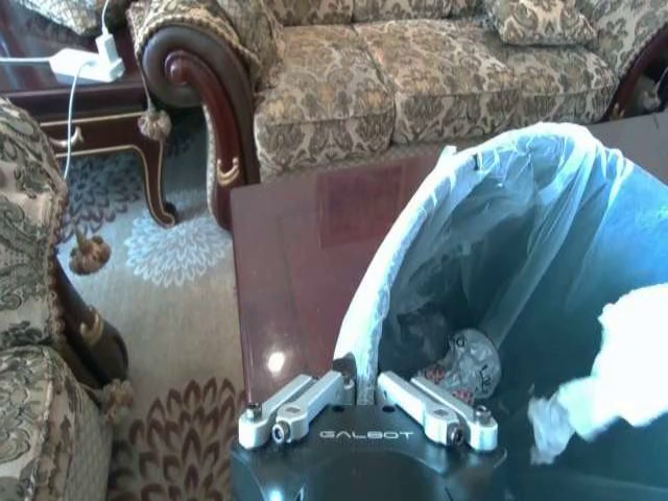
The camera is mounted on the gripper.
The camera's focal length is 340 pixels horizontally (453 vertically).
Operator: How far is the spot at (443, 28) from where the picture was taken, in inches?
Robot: about 62.6 inches
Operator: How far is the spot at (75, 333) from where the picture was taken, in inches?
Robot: about 32.0 inches
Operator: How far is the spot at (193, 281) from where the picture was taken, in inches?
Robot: about 50.8 inches
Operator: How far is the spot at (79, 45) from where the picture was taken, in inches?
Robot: about 46.5 inches
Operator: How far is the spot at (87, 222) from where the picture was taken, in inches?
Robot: about 56.1 inches
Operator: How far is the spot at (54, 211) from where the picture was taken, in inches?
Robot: about 26.1 inches
